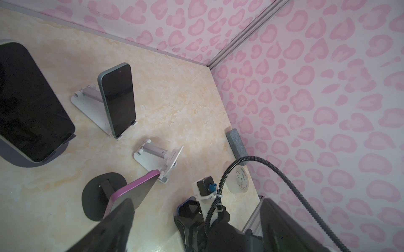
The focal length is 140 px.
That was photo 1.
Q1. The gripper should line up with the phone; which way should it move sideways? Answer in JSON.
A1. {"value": "left"}

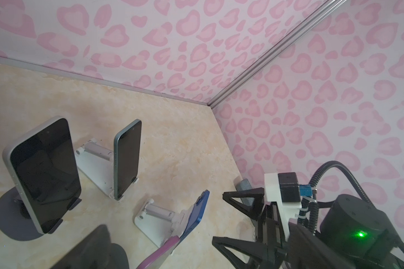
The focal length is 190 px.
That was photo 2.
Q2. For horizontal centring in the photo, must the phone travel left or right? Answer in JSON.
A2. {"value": "right"}

